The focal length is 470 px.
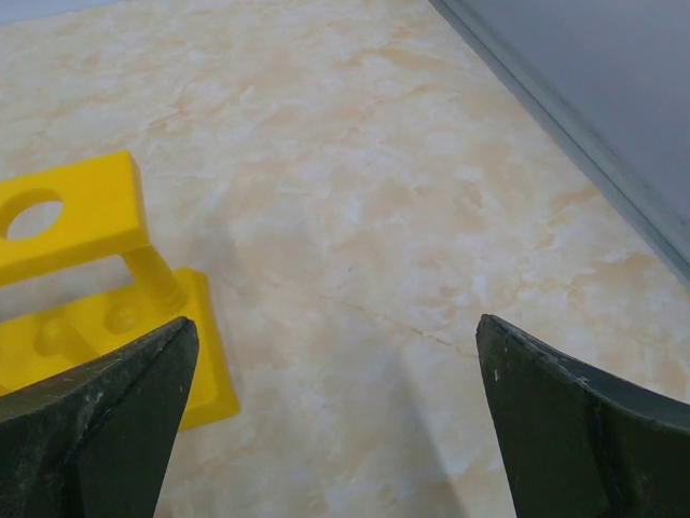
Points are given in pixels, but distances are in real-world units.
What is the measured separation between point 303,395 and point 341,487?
42mm

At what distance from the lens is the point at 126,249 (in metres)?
0.158

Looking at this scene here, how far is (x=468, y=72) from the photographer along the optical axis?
34.1 centimetres

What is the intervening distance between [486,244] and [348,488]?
0.143m

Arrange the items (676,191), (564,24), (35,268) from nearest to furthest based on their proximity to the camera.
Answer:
(35,268)
(676,191)
(564,24)

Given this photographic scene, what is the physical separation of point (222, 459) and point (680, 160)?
319mm

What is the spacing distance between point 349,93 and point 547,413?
0.278 metres

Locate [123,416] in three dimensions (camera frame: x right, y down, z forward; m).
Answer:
(-0.047, 0.033, 0.099)

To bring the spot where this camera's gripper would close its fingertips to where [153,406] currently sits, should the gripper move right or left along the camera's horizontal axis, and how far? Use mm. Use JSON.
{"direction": "left", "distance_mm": 45}

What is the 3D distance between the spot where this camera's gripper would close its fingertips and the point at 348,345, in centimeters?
7.8

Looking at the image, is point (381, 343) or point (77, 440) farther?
point (381, 343)

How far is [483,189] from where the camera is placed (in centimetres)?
27.8

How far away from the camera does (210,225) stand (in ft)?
0.876

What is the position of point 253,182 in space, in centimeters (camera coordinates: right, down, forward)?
(-5.5, -4.6, 28.4)

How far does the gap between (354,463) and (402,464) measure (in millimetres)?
20

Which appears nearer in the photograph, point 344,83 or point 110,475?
point 110,475

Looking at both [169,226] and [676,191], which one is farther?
[676,191]

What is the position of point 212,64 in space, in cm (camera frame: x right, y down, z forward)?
(-10.0, -14.7, 35.3)

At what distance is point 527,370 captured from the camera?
0.110 m

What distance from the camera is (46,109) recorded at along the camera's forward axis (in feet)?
1.075

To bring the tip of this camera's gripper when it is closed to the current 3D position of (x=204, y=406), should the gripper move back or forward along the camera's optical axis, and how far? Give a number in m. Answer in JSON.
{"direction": "forward", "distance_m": 0.049}

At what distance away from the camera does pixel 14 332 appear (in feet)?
0.705

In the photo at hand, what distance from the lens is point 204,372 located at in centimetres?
20.5

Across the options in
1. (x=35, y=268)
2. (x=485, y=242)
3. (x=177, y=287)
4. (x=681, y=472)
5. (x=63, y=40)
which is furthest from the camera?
(x=63, y=40)

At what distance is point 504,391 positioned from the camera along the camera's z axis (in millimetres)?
125

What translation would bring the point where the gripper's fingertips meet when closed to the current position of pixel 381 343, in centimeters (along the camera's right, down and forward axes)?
(2.0, 1.9, 7.5)

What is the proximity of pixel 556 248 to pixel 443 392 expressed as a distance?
0.106m
